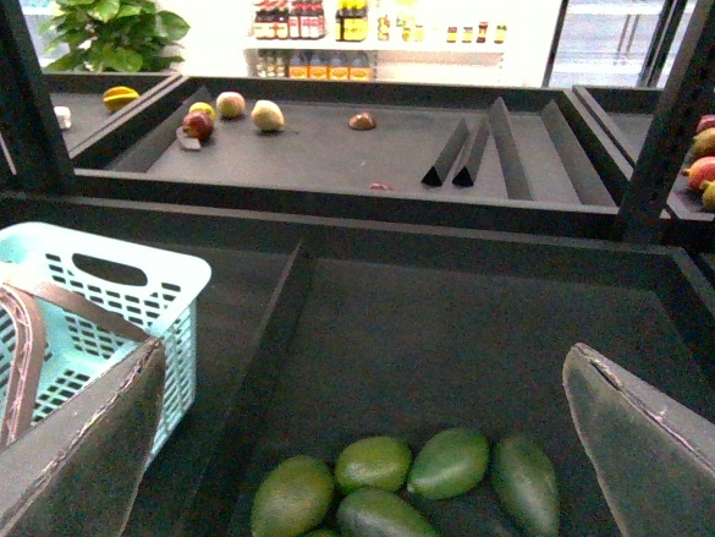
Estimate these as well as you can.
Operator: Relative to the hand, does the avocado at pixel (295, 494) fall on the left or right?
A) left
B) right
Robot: A
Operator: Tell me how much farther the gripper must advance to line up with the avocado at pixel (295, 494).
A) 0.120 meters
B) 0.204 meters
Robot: B
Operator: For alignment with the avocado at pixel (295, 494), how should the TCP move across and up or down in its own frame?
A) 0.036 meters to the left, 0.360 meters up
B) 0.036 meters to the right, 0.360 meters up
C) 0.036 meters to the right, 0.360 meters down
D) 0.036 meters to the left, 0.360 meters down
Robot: D
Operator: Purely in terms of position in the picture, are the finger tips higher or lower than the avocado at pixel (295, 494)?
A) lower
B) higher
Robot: B
